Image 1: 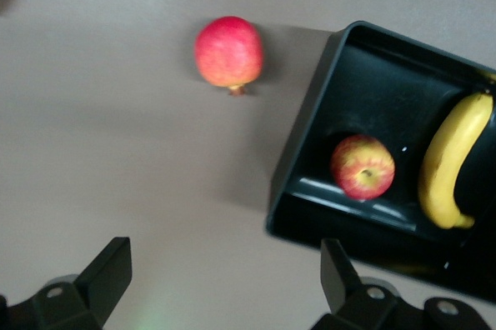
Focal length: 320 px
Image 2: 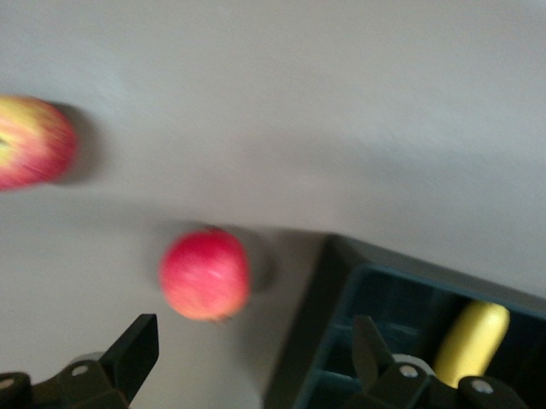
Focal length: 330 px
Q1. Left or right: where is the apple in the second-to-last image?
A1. right

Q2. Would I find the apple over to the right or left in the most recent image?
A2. left

